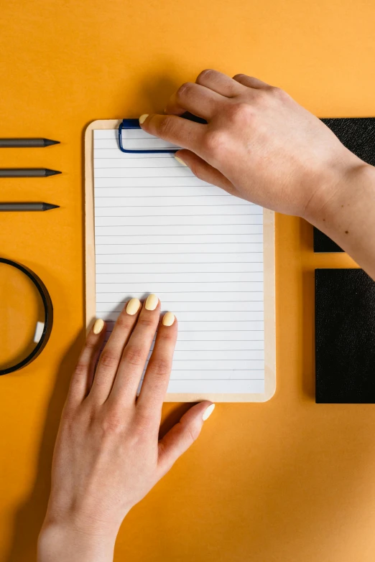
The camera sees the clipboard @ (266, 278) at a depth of 48 cm.
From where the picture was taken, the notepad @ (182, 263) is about 48 cm away.
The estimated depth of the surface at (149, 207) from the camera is 48 cm.
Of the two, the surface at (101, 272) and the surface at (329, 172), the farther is the surface at (101, 272).
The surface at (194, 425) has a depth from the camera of 47 cm.
